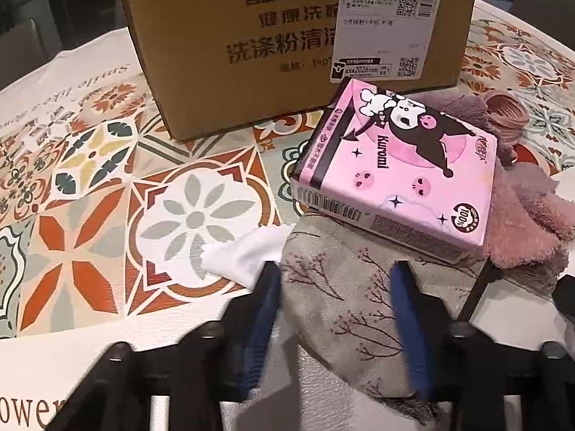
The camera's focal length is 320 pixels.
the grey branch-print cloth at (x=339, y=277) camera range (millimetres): 113
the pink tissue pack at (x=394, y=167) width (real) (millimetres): 66
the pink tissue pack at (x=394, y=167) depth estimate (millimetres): 107
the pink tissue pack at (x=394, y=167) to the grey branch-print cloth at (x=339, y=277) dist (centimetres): 4.4
